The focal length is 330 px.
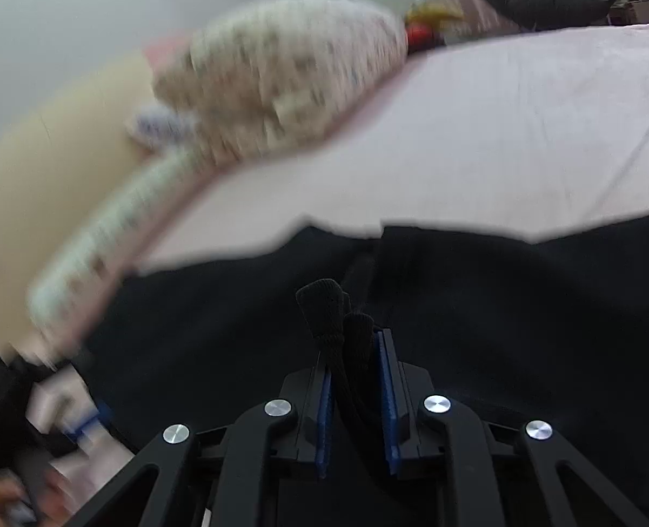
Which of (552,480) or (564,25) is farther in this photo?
(564,25)

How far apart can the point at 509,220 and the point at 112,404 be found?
41.8 cm

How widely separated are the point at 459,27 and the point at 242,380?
6.997 ft

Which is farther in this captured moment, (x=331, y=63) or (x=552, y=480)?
(x=331, y=63)

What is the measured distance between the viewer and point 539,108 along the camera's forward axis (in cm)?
35.6

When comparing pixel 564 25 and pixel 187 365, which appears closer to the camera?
pixel 187 365

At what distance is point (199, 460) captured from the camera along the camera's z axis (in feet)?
0.210

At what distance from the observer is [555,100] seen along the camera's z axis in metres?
0.349

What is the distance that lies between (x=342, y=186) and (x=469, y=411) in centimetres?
39.8

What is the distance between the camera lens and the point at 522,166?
0.283 m

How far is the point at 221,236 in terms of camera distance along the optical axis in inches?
20.02

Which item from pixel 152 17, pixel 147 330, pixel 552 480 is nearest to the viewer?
pixel 552 480

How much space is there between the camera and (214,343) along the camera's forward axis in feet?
0.924

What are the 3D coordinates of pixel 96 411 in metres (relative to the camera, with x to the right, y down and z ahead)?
(-0.245, 0.154, 0.266)

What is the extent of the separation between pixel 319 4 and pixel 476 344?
872mm

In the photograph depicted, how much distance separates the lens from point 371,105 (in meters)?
0.710

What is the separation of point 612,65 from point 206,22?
1.875 metres

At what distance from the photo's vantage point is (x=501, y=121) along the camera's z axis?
14.69 inches

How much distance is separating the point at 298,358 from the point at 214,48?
0.692 meters

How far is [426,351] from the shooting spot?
0.166 metres

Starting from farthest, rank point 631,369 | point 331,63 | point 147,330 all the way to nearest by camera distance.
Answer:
1. point 331,63
2. point 147,330
3. point 631,369

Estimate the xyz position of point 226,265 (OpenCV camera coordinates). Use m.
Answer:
(-0.108, 0.002, 0.359)

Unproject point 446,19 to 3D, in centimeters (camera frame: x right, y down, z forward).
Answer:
(64.0, -136.8, 140.2)
